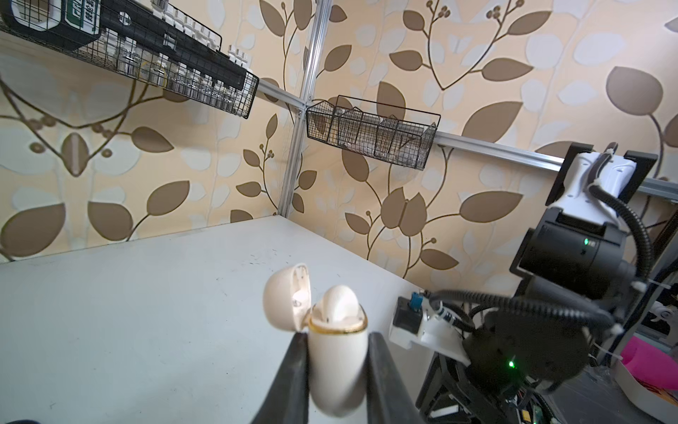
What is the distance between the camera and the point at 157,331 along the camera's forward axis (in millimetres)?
351

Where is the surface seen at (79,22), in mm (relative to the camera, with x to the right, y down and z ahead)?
(-329, -226, 301)

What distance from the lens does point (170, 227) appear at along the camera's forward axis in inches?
24.94

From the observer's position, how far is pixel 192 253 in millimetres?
559

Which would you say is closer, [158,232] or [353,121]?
[158,232]

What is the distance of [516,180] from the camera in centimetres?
62.8

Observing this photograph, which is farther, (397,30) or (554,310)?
(397,30)

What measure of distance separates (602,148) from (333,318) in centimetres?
78.3

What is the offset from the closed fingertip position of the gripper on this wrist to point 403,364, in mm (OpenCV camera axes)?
(117, 202, 327)

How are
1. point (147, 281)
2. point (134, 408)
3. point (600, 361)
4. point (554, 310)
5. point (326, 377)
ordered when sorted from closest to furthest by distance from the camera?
point (326, 377)
point (554, 310)
point (134, 408)
point (147, 281)
point (600, 361)

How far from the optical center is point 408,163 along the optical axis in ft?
2.080

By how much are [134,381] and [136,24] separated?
17.68 inches

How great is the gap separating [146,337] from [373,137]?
68.4 centimetres

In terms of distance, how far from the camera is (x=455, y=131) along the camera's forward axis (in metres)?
0.680

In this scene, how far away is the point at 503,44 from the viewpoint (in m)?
0.615

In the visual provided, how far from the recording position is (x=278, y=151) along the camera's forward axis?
88.8 cm

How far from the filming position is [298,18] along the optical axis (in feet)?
2.553

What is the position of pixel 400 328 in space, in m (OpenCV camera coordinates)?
(0.077, 0.134, 0.291)

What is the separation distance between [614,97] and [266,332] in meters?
0.870

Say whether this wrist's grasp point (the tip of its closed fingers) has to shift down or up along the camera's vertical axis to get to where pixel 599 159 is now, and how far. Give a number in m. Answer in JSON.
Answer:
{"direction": "up", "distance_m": 0.111}

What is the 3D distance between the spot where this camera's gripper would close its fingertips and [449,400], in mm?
303

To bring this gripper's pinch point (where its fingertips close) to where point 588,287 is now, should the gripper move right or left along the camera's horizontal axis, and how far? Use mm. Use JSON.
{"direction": "right", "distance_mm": 242}

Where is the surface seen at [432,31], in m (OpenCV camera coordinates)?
(0.276, -0.494, 0.692)

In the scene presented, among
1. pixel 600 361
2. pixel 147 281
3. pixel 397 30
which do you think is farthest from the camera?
pixel 397 30

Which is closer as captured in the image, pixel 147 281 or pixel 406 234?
pixel 147 281

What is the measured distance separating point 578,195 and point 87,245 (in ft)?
2.782

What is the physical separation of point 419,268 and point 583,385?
0.408m
